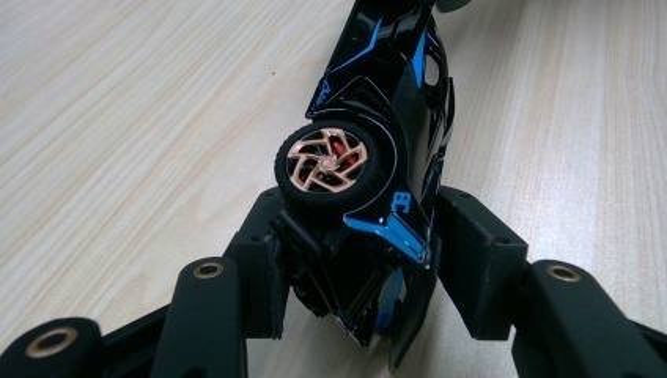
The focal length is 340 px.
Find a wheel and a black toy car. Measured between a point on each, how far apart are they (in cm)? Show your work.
Wheel: pixel (329, 175), depth ≈ 7.4 cm
Black toy car: pixel (359, 161), depth ≈ 7.3 cm
Gap across the image ≈ 0.7 cm
Depth gap = 7.4 - 7.3 = 0.1 cm
Total distance = sqrt(gap across the image^2 + depth gap^2) = sqrt(0.7^2 + 0.1^2) = 0.7 cm
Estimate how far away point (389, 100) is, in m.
0.082
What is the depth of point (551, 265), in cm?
6.5
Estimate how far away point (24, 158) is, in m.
0.177
